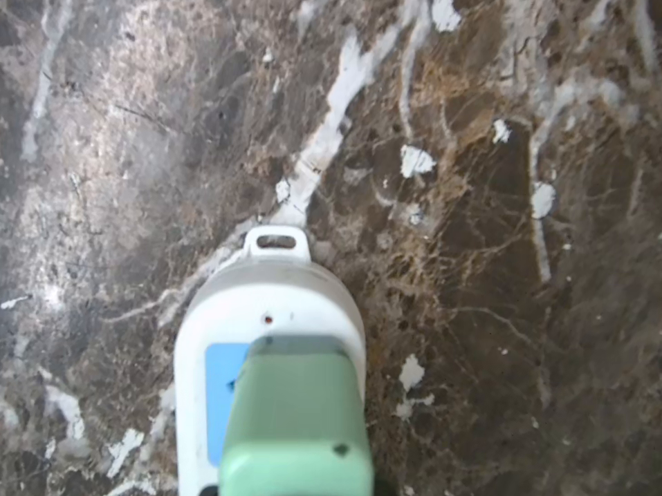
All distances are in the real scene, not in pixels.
**Please compute the straight-line distance between the spot at pixel (333,457) and the spot at pixel (5,126). A rough figure will do.**
about 130 millimeters

**which one closer to camera, the spot at pixel (210,298) or the spot at pixel (584,284)?**
the spot at pixel (210,298)

**Please verify whether the lens is less than 60 millimeters from the spot at pixel (333,457). (yes/no)**
no

**Check whether the spot at pixel (646,197) lies at a greater depth than the spot at pixel (215,434). (yes/no)**
yes

**I'm wondering how far the spot at pixel (584,284) is from the spot at pixel (215,434). A rough figure will do.**
about 117 millimeters

**distance camera the spot at pixel (5,126)
A rough figure will do.**
about 131 millimeters

**What distance is the spot at pixel (238,112) from the camera at? A rough figure will do.**
about 133 millimeters

**If I drew a straight line from the spot at pixel (646,197) to the spot at pixel (238,112), how long would it be? A rough figure will do.**
about 122 millimeters

